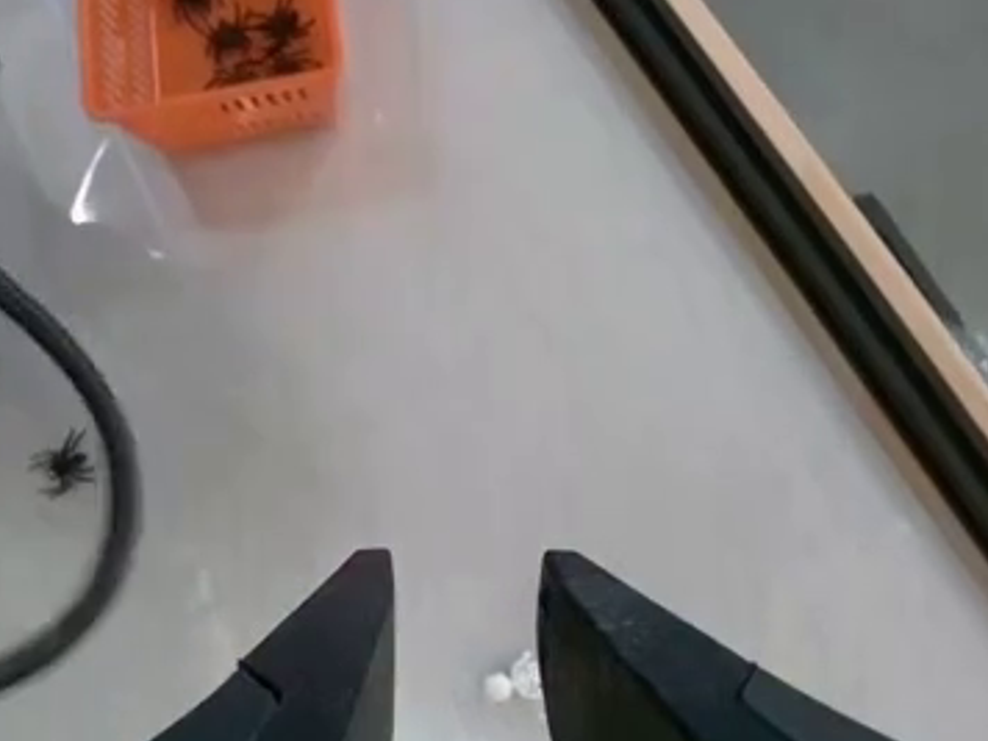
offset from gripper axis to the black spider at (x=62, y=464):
left 16.5 cm, down 9.5 cm
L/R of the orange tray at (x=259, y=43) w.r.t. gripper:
left
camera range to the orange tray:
43.9 cm
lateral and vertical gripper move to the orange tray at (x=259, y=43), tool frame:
left 7.8 cm, up 8.9 cm
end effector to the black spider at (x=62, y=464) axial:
29.4 cm
